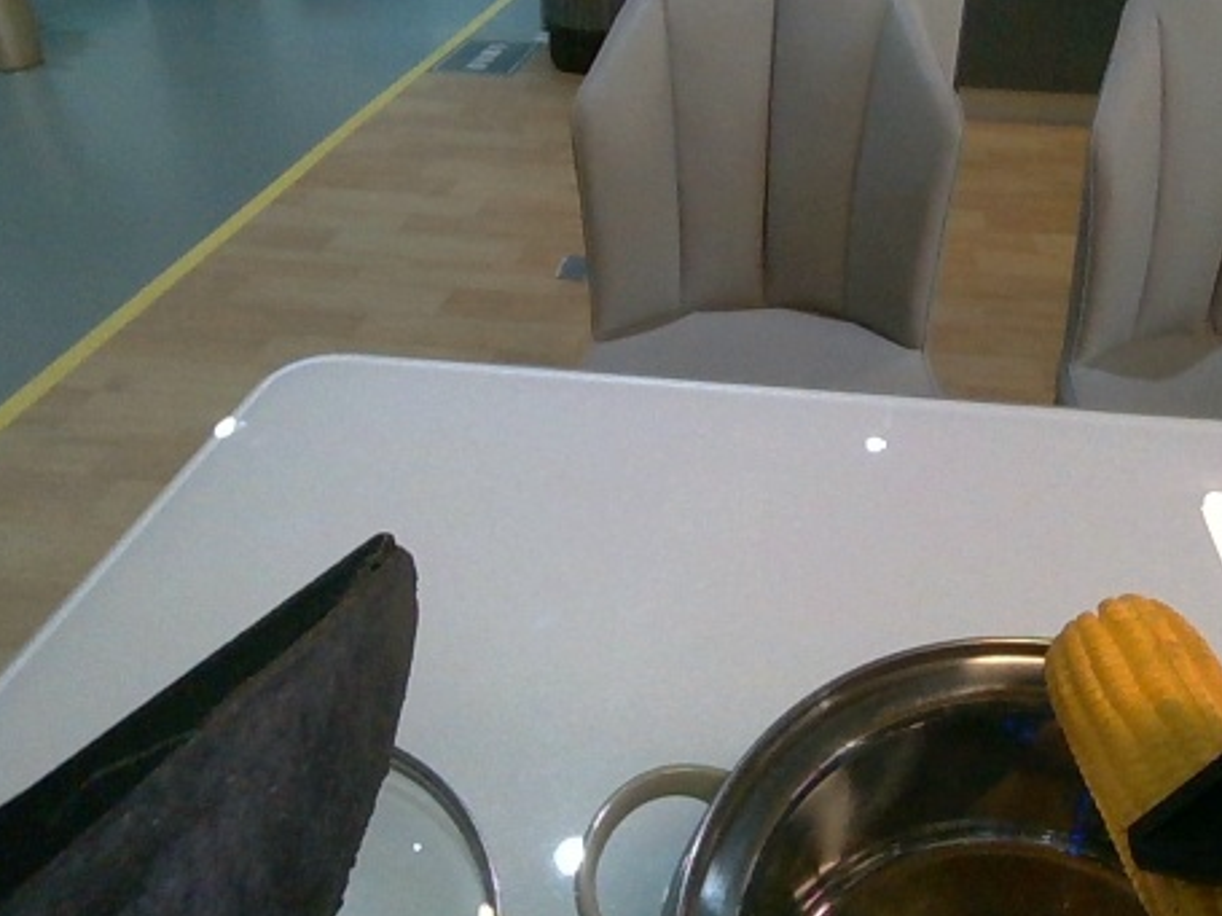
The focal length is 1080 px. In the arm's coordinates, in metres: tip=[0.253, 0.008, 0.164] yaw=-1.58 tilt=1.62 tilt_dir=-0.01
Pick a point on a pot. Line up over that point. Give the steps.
Pot: at (917, 826)
Going straight down, the gripper lands: below the image
Error right in the image ≈ 0.059 m
Error up in the image ≈ 0.188 m
Image right, in the arm's axes = (cos(yaw), sin(yaw)) = (cos(-1.58), sin(-1.58)) = (-0.009, -1.000)
Image up, in the arm's axes = (-sin(yaw), cos(yaw)) = (1.000, -0.009)
Move = error right × image right + error up × image up = 0.059 × (-0.009, -1.000) + 0.188 × (1.000, -0.009) = (0.187, -0.061) m
Goal = tip + move = (0.253, 0.008) + (0.187, -0.061) = (0.440, -0.053) m
Length of the move = √(0.187² + (-0.061)²) = 0.197 m
Lined up before the move (within 0.02 m)? 0.197 ≥ 0.02, so no
